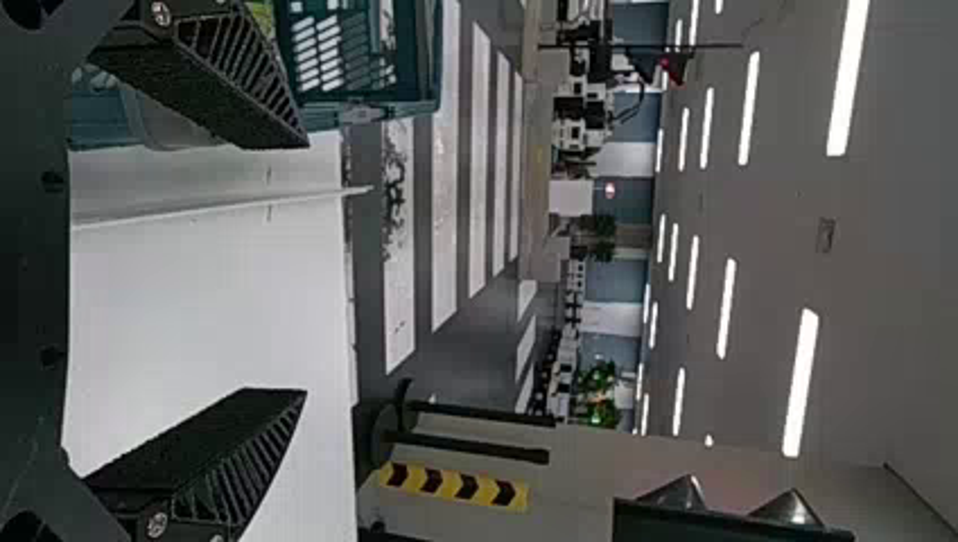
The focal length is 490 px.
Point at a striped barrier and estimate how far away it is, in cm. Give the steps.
Pixel: (428, 482)
Edges: (380, 473), (527, 499)
Span in the image = sqrt((527 - 380)**2 + (499 - 473)**2) = 149 px
Physical span ~ 77.9 cm
Depth = focal length * physical span / span in the image = 490 * 77.9 / 149 = 256.2 cm
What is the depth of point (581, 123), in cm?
877.4
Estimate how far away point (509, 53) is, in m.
5.16
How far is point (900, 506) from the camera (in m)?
2.35
